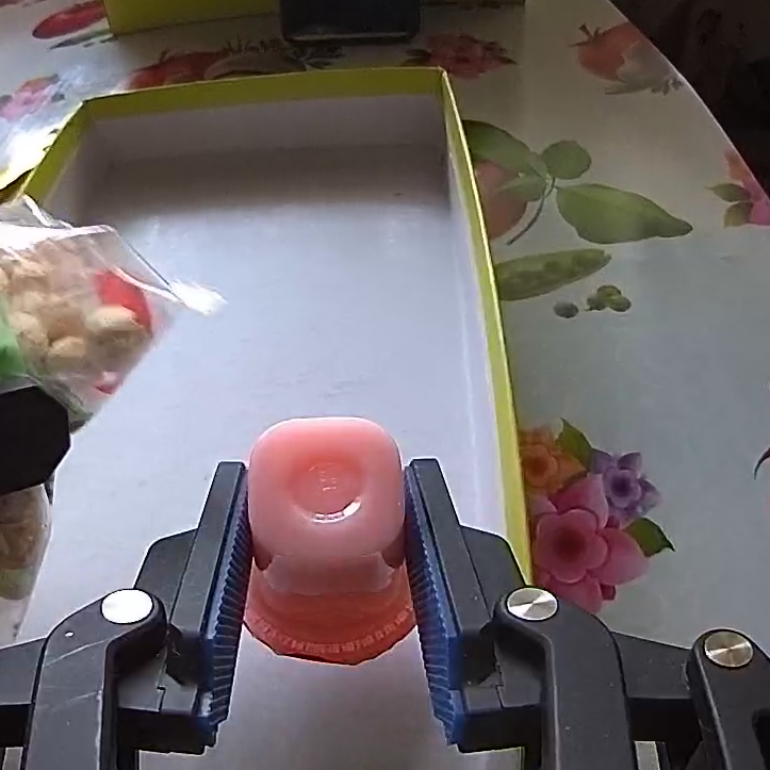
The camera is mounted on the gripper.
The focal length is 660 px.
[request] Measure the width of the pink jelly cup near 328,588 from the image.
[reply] 0.023 m
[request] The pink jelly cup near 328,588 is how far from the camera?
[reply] 0.098 m
